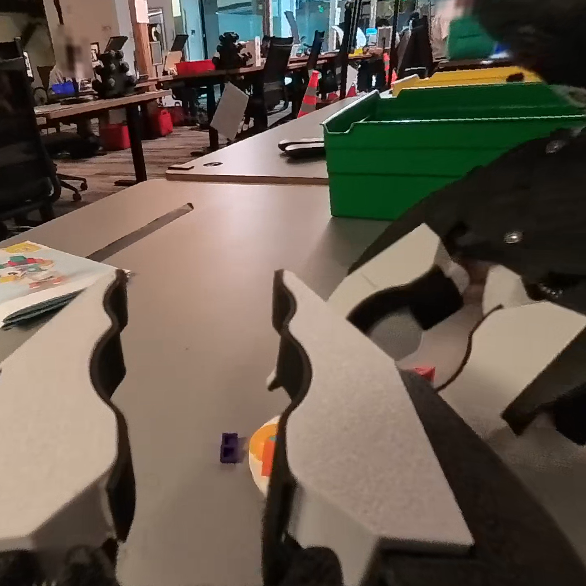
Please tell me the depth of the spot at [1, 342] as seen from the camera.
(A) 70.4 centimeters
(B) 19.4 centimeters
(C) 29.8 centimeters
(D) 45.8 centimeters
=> C
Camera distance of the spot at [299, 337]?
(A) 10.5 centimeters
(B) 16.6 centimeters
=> A
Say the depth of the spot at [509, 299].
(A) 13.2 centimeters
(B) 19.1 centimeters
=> B
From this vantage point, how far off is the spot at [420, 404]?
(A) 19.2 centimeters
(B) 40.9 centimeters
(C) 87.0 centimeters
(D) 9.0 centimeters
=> D
